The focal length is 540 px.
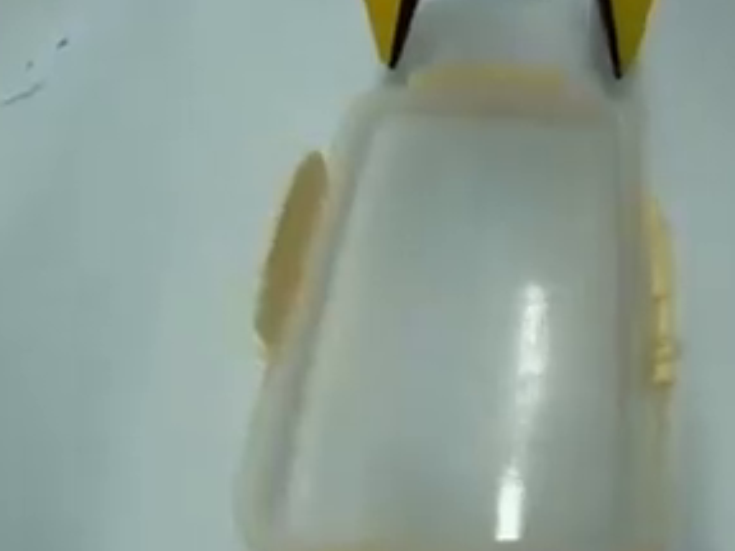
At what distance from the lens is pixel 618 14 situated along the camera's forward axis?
0.17 meters

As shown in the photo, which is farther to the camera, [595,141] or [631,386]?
[595,141]

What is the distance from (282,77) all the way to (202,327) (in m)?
0.13

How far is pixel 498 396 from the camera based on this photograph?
0.472 ft

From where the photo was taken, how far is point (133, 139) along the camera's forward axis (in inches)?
9.98

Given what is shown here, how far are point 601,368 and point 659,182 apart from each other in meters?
0.08

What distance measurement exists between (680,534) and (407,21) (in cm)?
20.0

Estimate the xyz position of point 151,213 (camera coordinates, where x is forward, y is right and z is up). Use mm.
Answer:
(219, -92, 29)

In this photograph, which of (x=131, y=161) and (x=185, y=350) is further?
(x=131, y=161)

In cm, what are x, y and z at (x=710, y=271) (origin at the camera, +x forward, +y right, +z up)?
(14.8, 10.8, 0.4)

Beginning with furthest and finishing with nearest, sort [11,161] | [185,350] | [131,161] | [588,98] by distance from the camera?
[11,161]
[131,161]
[588,98]
[185,350]

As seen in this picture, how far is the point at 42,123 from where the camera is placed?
30.2cm

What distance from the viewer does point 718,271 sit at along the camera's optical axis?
0.15 meters

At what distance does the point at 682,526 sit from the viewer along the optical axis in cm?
11.2

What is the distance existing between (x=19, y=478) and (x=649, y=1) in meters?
0.29

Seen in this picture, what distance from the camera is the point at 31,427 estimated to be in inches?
7.05

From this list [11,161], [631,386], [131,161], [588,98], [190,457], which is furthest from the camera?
[11,161]

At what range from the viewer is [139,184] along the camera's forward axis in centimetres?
23.2

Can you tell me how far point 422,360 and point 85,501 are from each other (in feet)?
0.41

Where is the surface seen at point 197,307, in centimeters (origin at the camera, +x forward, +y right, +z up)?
(18.6, -6.0, -1.0)

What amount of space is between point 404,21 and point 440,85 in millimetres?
33

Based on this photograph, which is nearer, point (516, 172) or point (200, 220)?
point (516, 172)

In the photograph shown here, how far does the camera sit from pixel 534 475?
13.0 cm
